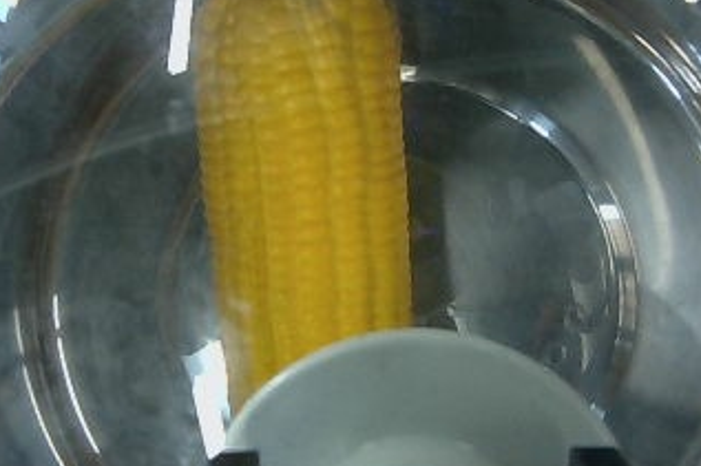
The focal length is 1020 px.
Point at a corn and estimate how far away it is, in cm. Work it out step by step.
Pixel: (299, 45)
Edges: (203, 188), (406, 176)
Apparent span = sqrt((406 - 203)^2 + (188 - 176)^2) = 203 px
Physical span: about 4.8 cm
Depth = focal length * physical span / apparent span = 1020 * 4.8 / 203 = 24.1 cm
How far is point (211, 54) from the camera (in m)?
0.230
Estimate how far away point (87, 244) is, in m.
0.251
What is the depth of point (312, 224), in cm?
22.9
